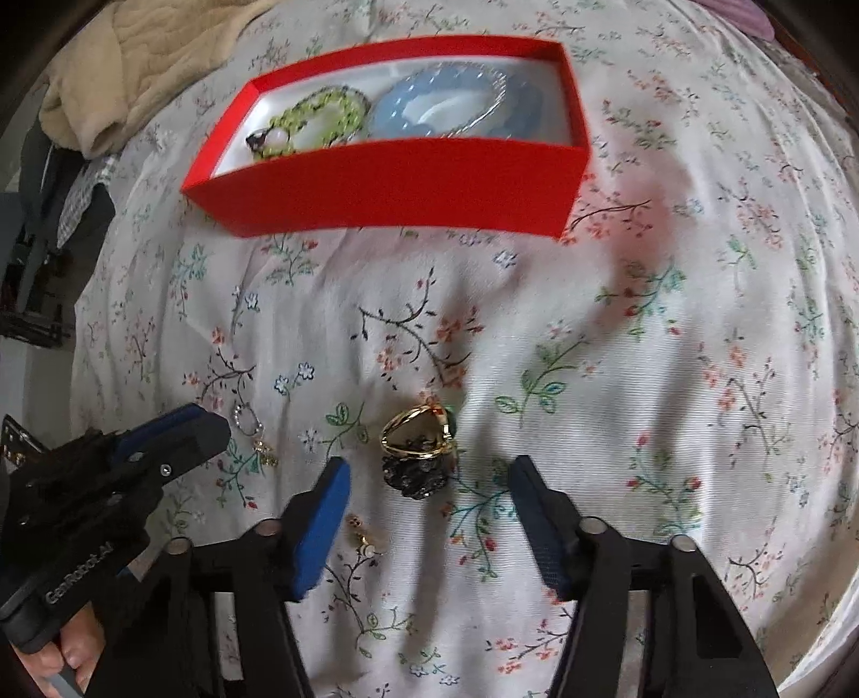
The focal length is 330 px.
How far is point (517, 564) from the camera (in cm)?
11.5
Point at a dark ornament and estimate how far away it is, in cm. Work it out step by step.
Location: (416, 477)
Edges: (415, 406), (423, 499)
Span in the image = √((423 − 415)² + (499 − 406)²) = 93 px
Actual span ≈ 3.6 cm
Depth = focal length × actual span ÷ span in the image = 330 × 3.6 ÷ 93 = 12.8 cm
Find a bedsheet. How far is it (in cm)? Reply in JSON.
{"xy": [670, 349], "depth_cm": 11.0}
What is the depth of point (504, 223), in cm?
12.8
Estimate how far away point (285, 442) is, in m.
0.14
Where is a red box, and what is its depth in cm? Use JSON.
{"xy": [397, 188], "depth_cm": 11.4}
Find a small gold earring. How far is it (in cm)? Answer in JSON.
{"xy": [365, 537], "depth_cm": 13.0}
